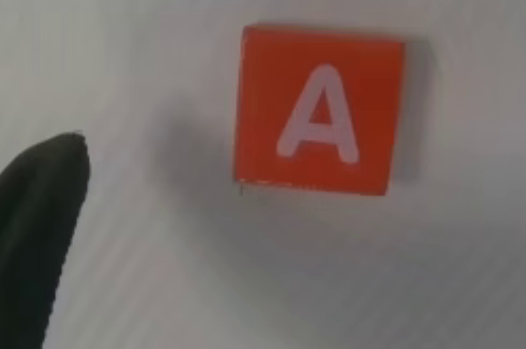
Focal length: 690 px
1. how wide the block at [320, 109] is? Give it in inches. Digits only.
1.2
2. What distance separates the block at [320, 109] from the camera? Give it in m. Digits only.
0.128
